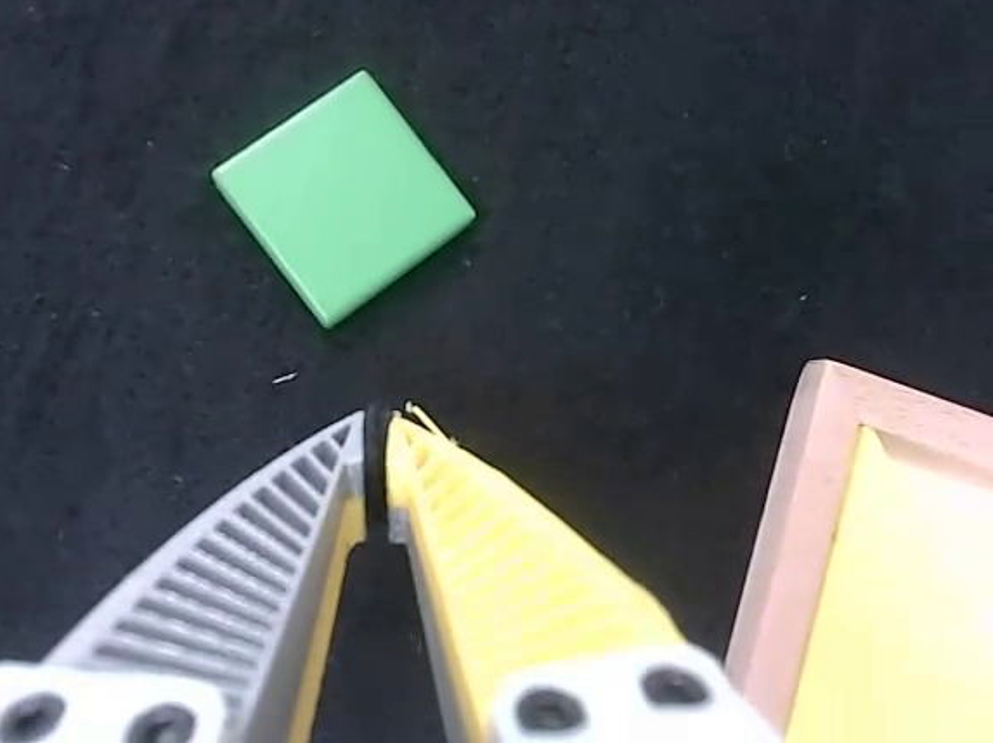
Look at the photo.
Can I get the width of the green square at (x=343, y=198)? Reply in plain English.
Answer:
My estimate is 3.5 centimetres.
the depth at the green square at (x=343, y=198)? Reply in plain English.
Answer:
Looks like 14.4 centimetres.
